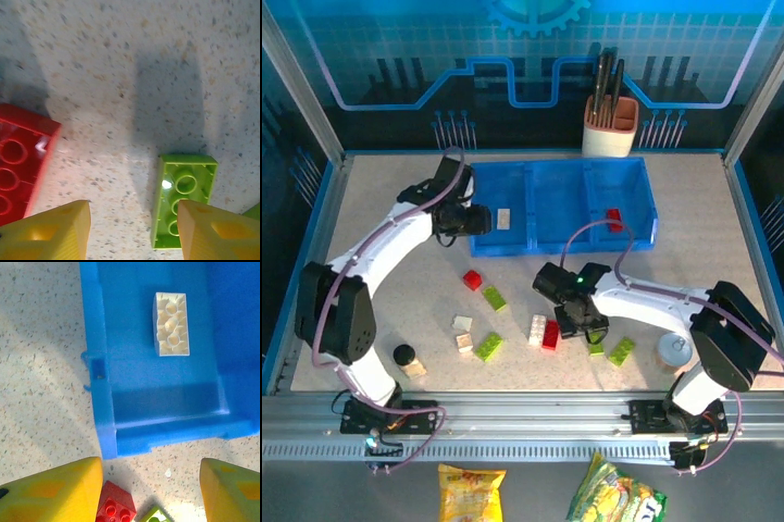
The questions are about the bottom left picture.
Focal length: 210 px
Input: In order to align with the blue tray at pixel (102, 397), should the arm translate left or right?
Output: Left
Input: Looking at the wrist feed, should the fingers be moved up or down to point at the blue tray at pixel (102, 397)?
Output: Up
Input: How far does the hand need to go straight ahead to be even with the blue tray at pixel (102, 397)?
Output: 1.3 inches
